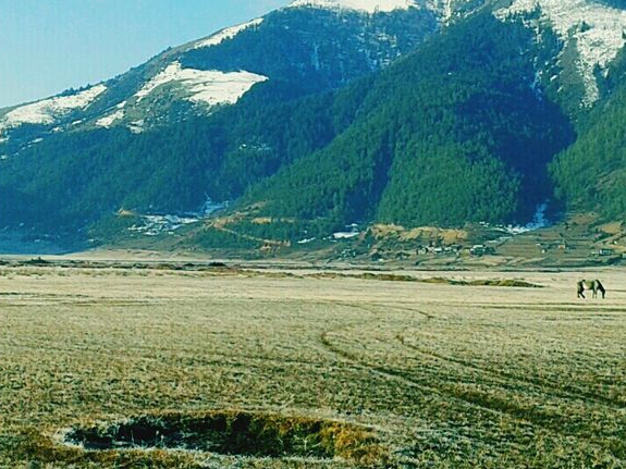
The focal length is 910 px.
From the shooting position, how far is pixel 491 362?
100 feet

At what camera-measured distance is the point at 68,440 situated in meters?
17.0

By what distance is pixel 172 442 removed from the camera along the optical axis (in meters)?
18.1

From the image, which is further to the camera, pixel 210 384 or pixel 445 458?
pixel 210 384

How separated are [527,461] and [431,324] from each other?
1211 inches

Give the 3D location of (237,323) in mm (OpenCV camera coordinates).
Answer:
(-3704, 4414, 44565)

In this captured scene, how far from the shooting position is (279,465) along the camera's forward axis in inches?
622

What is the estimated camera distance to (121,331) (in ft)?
128

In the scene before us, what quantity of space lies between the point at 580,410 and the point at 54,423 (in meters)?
12.0

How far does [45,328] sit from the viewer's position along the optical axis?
39.7 metres

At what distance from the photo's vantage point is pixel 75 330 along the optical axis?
39.3 m

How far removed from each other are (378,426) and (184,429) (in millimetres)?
4057

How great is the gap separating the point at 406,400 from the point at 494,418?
2.74 metres

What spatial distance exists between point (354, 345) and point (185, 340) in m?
6.65

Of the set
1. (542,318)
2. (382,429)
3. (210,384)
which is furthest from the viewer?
(542,318)

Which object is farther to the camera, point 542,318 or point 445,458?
point 542,318

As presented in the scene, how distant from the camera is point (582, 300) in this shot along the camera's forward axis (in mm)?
78304

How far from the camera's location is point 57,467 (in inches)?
580

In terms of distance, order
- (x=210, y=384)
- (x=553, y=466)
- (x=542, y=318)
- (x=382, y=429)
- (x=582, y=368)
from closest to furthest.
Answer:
(x=553, y=466) → (x=382, y=429) → (x=210, y=384) → (x=582, y=368) → (x=542, y=318)

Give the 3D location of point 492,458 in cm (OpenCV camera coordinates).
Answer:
(321, 403, 1641)

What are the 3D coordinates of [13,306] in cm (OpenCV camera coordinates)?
(-1796, 435, 5400)

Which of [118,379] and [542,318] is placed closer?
[118,379]

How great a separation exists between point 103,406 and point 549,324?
32.8 metres
